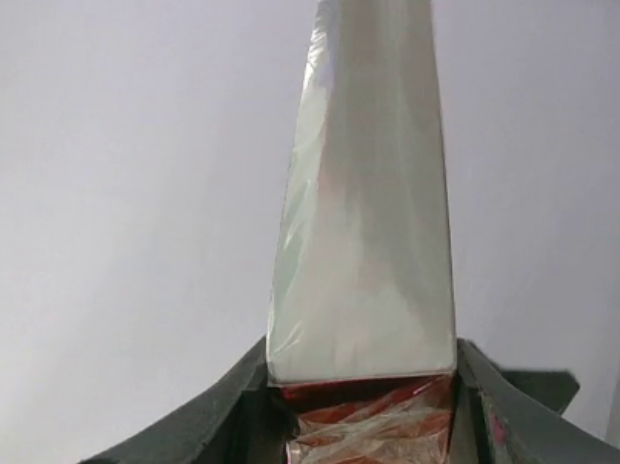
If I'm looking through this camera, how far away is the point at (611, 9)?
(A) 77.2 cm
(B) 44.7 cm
A
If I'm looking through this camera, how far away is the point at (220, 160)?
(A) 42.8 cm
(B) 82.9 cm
B
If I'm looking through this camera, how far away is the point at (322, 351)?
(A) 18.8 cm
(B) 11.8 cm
B
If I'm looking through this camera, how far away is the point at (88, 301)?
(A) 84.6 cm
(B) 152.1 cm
A
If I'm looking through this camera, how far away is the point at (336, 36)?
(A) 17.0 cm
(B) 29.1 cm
A
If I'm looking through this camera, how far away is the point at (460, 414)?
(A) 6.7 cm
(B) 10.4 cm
B
